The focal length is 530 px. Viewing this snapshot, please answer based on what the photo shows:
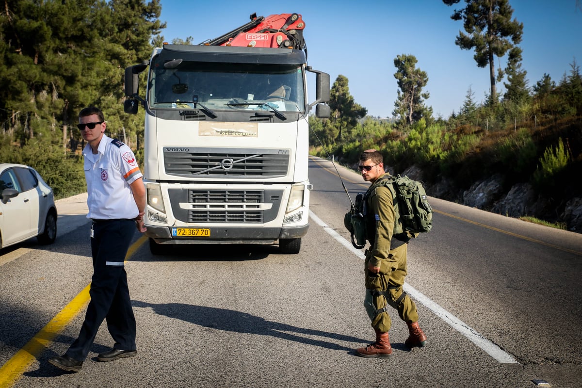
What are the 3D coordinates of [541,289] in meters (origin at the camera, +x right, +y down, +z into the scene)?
(3.12, 1.19, 6.54)

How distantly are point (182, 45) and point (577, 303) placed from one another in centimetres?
645

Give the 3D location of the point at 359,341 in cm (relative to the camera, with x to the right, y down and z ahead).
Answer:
(60, 130, 463)

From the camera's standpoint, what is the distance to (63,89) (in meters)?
32.2

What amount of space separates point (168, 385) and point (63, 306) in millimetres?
2466

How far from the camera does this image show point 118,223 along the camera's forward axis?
4.11m

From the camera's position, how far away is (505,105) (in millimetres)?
30344

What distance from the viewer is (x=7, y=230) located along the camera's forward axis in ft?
26.6

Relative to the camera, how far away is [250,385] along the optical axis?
3658 millimetres

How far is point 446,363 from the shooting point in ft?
13.5

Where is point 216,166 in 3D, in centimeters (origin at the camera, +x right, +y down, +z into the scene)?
(-107, -40, 753)

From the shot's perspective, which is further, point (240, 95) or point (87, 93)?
point (87, 93)

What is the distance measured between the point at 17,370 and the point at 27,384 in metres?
0.29

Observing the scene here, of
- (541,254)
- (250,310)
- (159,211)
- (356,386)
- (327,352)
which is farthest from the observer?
(541,254)

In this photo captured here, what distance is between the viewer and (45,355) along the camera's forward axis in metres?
4.15

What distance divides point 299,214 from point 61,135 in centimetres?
3017

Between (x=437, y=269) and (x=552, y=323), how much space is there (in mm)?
2556

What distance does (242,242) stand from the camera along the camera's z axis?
775 centimetres

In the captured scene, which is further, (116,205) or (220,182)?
(220,182)

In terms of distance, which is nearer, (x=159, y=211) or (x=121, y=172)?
(x=121, y=172)

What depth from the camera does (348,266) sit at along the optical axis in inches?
304

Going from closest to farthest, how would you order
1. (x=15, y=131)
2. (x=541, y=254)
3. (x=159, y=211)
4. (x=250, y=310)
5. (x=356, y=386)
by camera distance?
(x=356, y=386)
(x=250, y=310)
(x=159, y=211)
(x=541, y=254)
(x=15, y=131)

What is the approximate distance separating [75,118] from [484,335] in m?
34.9
